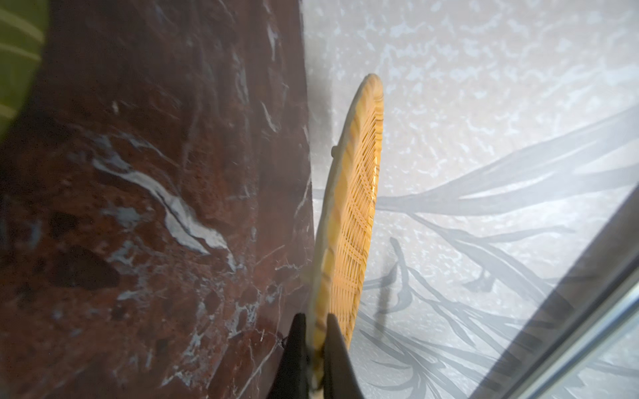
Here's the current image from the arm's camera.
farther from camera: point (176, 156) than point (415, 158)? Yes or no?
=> no
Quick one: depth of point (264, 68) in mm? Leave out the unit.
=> 185
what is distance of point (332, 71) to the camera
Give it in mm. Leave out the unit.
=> 281
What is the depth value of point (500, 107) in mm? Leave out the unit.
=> 239
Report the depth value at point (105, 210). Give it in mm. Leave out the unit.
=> 99
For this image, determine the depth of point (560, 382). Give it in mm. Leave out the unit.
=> 331
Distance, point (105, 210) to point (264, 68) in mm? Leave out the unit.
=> 145
